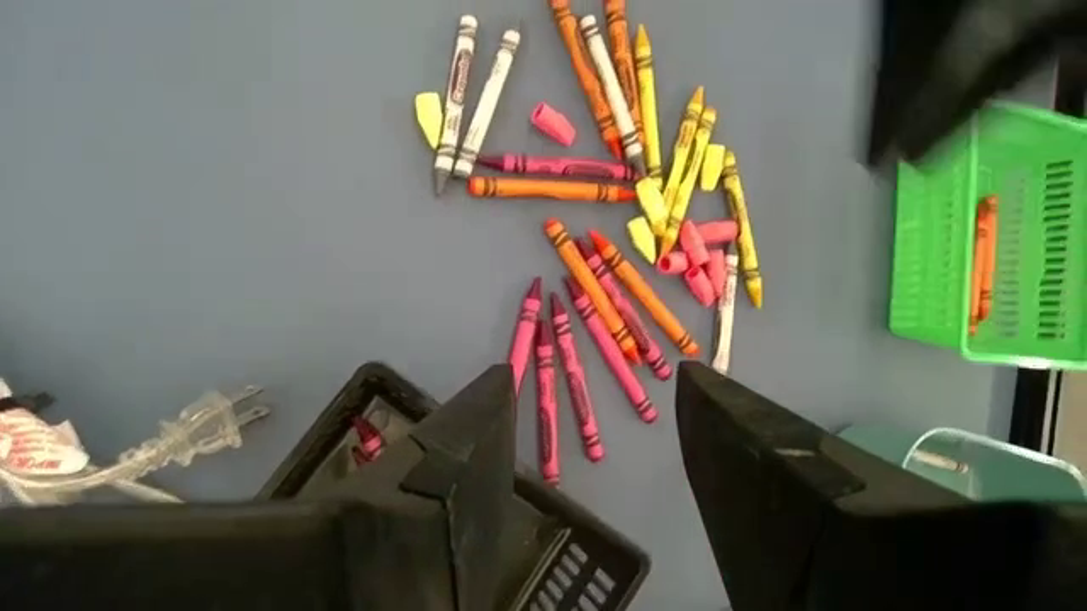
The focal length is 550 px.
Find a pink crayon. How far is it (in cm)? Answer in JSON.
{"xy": [608, 348], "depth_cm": 29.3}
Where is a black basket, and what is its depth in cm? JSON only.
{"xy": [574, 566], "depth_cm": 26.8}
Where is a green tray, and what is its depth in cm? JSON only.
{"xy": [1013, 158], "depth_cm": 37.4}
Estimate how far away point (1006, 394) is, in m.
0.397
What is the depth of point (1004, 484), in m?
0.359
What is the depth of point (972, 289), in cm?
37.3
